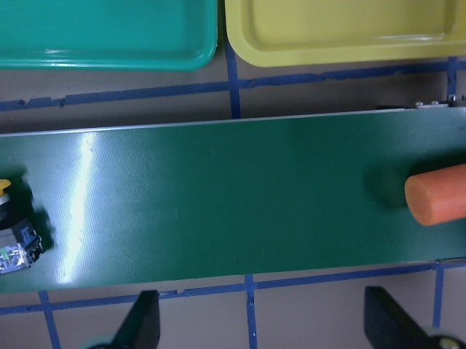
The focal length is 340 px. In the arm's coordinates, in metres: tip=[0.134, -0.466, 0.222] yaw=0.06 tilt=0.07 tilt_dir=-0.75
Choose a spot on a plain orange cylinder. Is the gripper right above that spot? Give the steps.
Plain orange cylinder: at (435, 193)
Where the gripper would land: (240, 210)
Gap right in the picture ~ 0.162 m
Gap up in the picture ~ 0.019 m
Picture right, in the arm's axes = (cos(yaw), sin(yaw)) = (cos(0.06), sin(0.06)) = (0.998, 0.060)
Picture up, in the arm's axes = (-sin(yaw), cos(yaw)) = (-0.060, 0.998)
Move = gap right * picture right + gap up * picture up = 0.162 * (0.998, 0.060) + 0.019 * (-0.060, 0.998) = (0.161, 0.029) m
New position = tip + move = (0.134, -0.466) + (0.161, 0.029) = (0.295, -0.437) m
Length of the move = sqrt(0.161**2 + 0.029**2) = 0.164 m
Lined up (within 0.02 m)? 0.164 >= 0.02, so no
